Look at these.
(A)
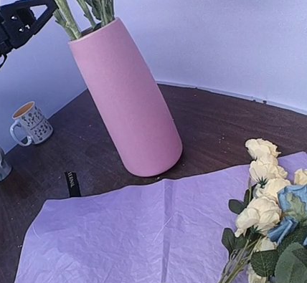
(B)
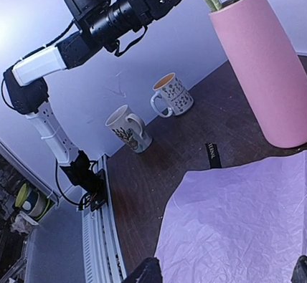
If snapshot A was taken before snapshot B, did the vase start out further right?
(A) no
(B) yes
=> (A) no
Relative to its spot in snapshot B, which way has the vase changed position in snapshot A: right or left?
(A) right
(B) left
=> (B) left
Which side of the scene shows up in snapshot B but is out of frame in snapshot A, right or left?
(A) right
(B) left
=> (B) left
